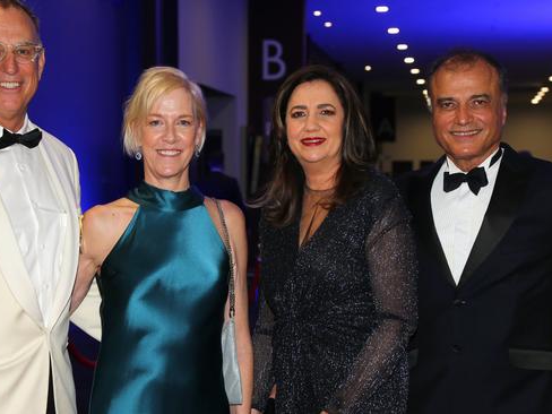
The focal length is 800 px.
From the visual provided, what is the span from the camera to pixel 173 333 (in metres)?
2.44

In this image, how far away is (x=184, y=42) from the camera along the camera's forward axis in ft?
30.1

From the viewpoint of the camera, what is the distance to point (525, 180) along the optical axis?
99.4 inches

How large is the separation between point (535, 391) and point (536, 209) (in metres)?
0.55

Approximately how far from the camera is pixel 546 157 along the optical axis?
29533 mm

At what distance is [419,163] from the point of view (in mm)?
30073

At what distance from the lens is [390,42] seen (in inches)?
635

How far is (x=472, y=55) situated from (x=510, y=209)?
20.6 inches

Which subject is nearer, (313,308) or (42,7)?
(313,308)

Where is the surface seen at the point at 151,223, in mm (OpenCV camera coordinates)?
(-389, 51, 2474)

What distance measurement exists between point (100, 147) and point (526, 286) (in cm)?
600

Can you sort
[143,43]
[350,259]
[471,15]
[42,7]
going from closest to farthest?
[350,259], [42,7], [143,43], [471,15]

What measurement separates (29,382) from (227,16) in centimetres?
921

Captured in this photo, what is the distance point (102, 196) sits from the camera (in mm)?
7813

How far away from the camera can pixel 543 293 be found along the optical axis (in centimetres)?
246

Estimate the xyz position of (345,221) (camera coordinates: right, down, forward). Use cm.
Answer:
(21, 4, 243)

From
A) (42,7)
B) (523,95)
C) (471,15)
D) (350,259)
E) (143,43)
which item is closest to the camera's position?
(350,259)

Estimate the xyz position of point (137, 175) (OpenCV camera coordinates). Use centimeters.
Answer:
(-146, -33, 839)

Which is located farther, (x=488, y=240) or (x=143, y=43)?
(x=143, y=43)

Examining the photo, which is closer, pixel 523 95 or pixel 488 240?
pixel 488 240

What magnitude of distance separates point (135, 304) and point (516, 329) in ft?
3.82

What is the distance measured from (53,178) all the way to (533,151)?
2848cm

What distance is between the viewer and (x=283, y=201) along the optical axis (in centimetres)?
268
